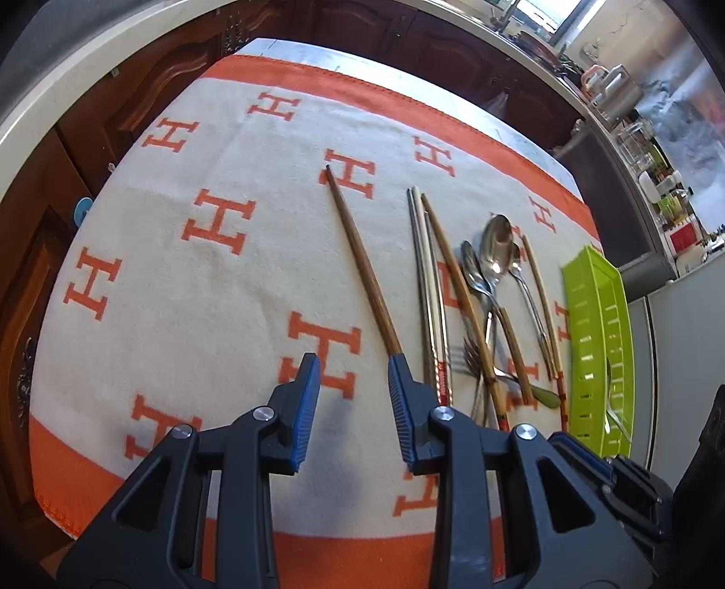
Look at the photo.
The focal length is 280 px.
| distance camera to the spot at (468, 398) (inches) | 7.1 |
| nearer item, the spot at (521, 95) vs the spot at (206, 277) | spot at (206, 277) |
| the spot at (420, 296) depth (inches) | 7.8 |
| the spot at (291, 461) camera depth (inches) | 2.6 |
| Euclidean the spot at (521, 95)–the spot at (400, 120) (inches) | 32.7 |
